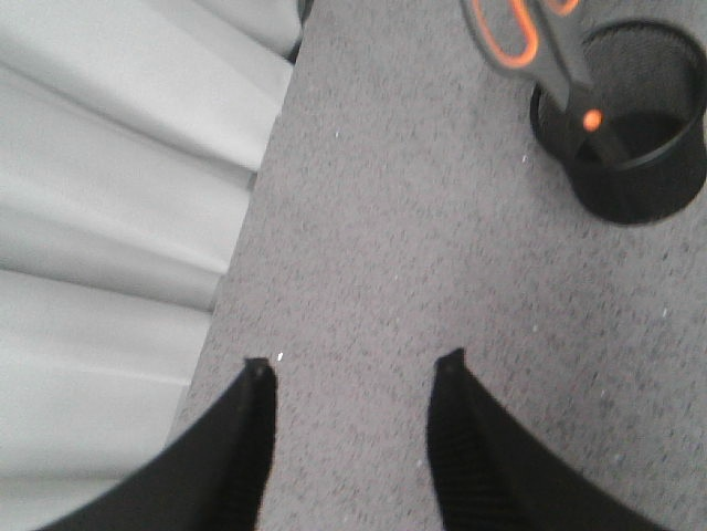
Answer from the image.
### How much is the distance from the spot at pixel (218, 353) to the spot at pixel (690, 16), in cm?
46.9 cm

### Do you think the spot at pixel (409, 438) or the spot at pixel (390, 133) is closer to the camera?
The spot at pixel (409, 438)

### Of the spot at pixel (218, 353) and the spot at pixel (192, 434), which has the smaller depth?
The spot at pixel (192, 434)

